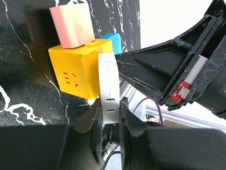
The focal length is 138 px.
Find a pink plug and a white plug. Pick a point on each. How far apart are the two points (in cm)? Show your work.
Pink plug: pixel (72, 24), depth ~ 14.2 cm
White plug: pixel (107, 81), depth ~ 11.8 cm
Offset across the image ~ 7.1 cm
Depth offset = 14.2 - 11.8 = 2.4 cm
Straight-line distance = sqrt(offset across the image**2 + depth offset**2) = sqrt(7.1**2 + 2.4**2) = 7.5 cm
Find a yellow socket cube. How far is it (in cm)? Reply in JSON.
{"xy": [79, 68], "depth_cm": 14.7}
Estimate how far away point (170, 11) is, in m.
0.40
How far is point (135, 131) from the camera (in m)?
0.07
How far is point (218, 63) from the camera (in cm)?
11.7
